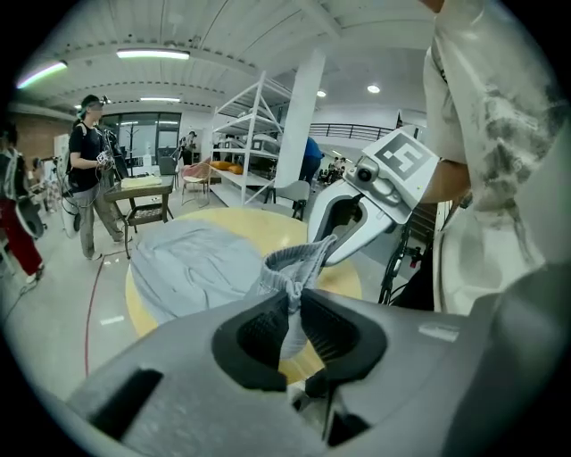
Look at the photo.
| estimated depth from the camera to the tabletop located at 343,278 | 0.33 m |
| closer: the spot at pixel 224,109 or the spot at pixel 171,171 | the spot at pixel 224,109 |
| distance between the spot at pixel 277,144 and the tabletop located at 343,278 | 1.91 m |
